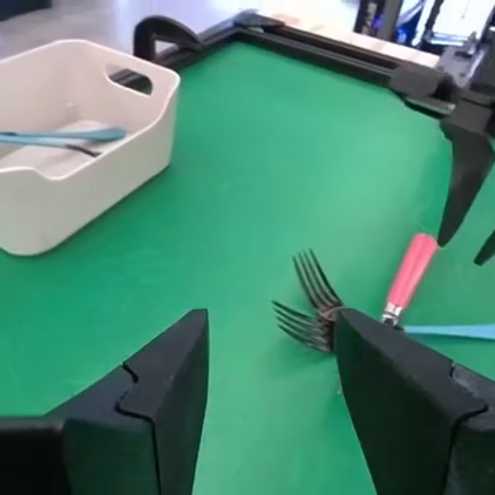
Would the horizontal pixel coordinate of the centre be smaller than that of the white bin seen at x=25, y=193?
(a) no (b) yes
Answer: a
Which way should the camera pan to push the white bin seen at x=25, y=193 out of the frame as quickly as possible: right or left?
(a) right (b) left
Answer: a
